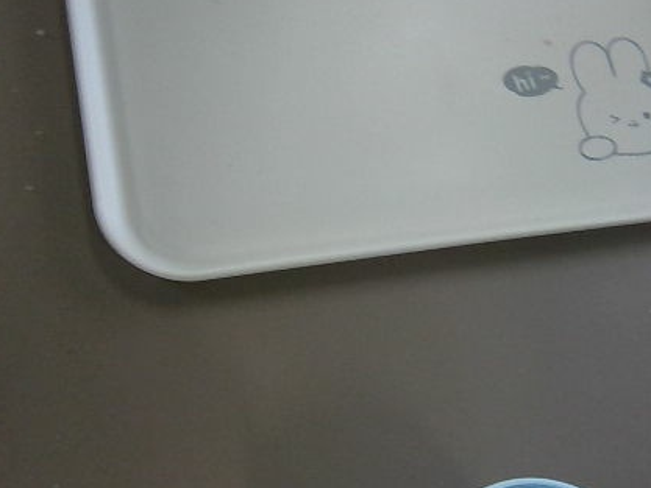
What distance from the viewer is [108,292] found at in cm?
29.6

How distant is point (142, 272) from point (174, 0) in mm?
128

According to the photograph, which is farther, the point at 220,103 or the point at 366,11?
the point at 366,11

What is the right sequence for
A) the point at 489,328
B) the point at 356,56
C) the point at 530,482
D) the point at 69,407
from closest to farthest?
the point at 530,482
the point at 69,407
the point at 489,328
the point at 356,56

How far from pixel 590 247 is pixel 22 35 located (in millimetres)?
268

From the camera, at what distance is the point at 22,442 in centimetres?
27.5

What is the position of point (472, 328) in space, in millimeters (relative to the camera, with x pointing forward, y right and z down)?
(307, 63, 36)

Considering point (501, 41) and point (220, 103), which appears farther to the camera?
point (501, 41)

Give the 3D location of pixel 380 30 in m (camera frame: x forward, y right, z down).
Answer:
(0.347, 0.026, -0.101)

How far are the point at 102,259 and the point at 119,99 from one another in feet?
0.23

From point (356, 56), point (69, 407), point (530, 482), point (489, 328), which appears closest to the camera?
point (530, 482)

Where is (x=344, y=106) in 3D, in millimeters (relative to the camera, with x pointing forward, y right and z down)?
(333, 9, -62)

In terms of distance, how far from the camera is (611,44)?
36.0 centimetres

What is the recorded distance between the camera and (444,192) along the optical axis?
325 millimetres

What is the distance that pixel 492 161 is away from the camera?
13.08 inches

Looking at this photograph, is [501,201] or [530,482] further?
[501,201]

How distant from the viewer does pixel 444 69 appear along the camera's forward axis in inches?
13.57

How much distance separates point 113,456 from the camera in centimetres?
27.7

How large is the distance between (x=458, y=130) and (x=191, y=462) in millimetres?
186

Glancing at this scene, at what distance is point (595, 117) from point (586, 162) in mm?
25

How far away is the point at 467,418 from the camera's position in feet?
0.97

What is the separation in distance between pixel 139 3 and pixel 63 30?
0.115 ft

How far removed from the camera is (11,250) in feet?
0.98
